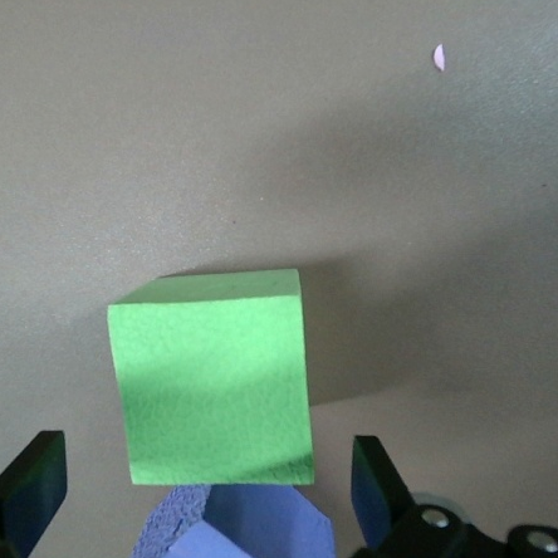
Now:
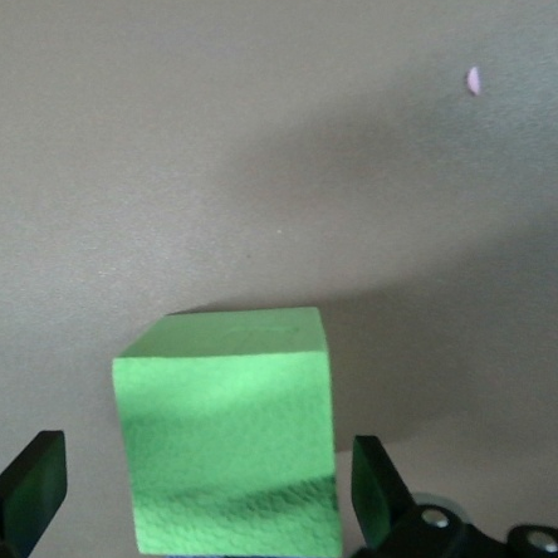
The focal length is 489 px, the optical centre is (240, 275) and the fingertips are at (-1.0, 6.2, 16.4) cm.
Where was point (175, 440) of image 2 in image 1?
[165, 381]
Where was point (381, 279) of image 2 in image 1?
[356, 243]
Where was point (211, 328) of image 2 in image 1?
[198, 284]
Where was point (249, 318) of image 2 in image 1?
[233, 277]
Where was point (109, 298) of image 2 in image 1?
[105, 262]
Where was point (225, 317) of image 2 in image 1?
[212, 277]
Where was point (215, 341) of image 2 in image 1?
[201, 292]
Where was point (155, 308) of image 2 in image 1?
[147, 272]
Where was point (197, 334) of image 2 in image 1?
[185, 289]
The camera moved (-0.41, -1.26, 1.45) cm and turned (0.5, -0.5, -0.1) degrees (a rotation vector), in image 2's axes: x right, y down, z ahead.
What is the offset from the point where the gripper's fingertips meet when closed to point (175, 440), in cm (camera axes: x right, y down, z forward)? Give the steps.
Match in image 1: (165, 381)
Lens distortion: small
Corrected for the turn = (165, 381) rotated by (-0.5, 0.5, 0.1) degrees = (169, 385)
Shift in y = 385 − 440 = -55 px
Pixels from centre = 385 − 275 = 110 px
Depth = (focal length × move down − pixels from centre × move ahead) / shift = (489 × (-1.26) − 110 × 1.45) / (-55) = (-616.14 − 159.5) / (-55) = -775.64 / (-55) = 14.1 cm
Right of the camera = (x − centre x) × depth / focal length = (175 − 240) × 14.1 / 489 = -1.9 cm
Down from the camera = (y − centre y) × depth / focal length = (440 − 275) × 14.1 / 489 = 4.8 cm
Offset = (right, down, depth) − fingertips = (-1.9, 4.8, 14.1) − (-1.0, 6.2, 16.4) = (-0.9, -1.4, -2.3) cm
If I closed now, would that point be between the fingertips? maybe
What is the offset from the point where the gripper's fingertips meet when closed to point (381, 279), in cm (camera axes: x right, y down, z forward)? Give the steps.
Match in image 1: (356, 243)
Lens distortion: small
Corrected for the turn = (356, 243) rotated by (-0.5, 0.5, 0.1) degrees = (361, 247)
Shift in y = 247 − 279 = -32 px
Pixels from centre = 247 − 275 = -28 px
Depth = (focal length × move down − pixels from centre × move ahead) / shift = (489 × (-1.26) − (-28) × 1.45) / (-32) = (-616.14 − (-40.6)) / (-32) = -575.54 / (-32) = 18.0 cm
Right of the camera = (x − centre x) × depth / focal length = (381 − 240) × 18.0 / 489 = 5.2 cm
Down from the camera = (y − centre y) × depth / focal length = (279 − 275) × 18.0 / 489 = 0.1 cm
Offset = (right, down, depth) − fingertips = (5.2, 0.1, 18.0) − (-1.0, 6.2, 16.4) = (6.2, -6.1, 1.6) cm
If I closed now, would that point be between the fingertips? no
